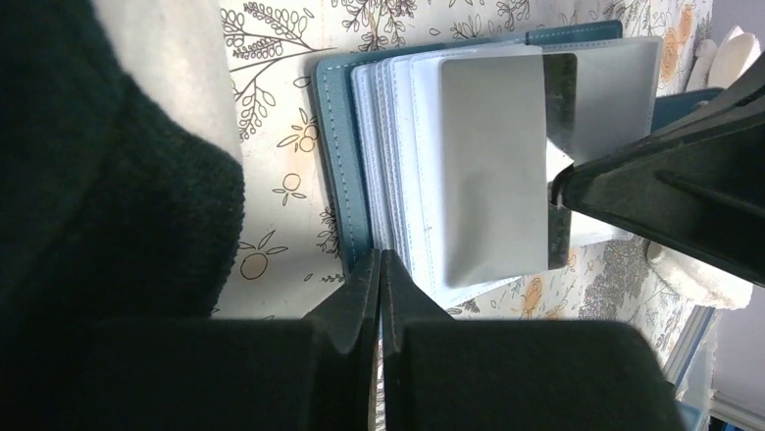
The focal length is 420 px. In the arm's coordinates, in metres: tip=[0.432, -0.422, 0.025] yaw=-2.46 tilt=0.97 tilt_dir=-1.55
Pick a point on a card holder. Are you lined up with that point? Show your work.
Card holder: at (338, 156)
Where the gripper would land, going straight down: (368, 248)
Gap right in the image ≈ -0.016 m
Gap up in the image ≈ 0.035 m
Image right, in the arm's axes = (cos(yaw), sin(yaw)) = (cos(-2.46), sin(-2.46)) = (-0.777, -0.630)
Image up, in the arm's axes = (-sin(yaw), cos(yaw)) = (0.630, -0.777)
Move = gap right * image right + gap up * image up = -0.016 * (-0.777, -0.630) + 0.035 * (0.630, -0.777) = (0.034, -0.017) m
Goal = tip + move = (0.432, -0.422) + (0.034, -0.017) = (0.466, -0.439) m
Length of the move = sqrt(0.034^2 + (-0.017)^2) = 0.038 m
Lined up (within 0.02 m)? 0.038 >= 0.02, so no
